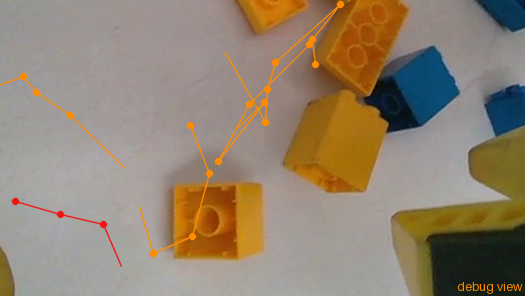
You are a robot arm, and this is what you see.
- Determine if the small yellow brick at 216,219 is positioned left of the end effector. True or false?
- True.
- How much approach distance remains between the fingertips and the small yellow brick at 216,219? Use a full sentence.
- In the pointing direction, the distance still to close between the jaws and the small yellow brick at 216,219 is 106 millimetres.
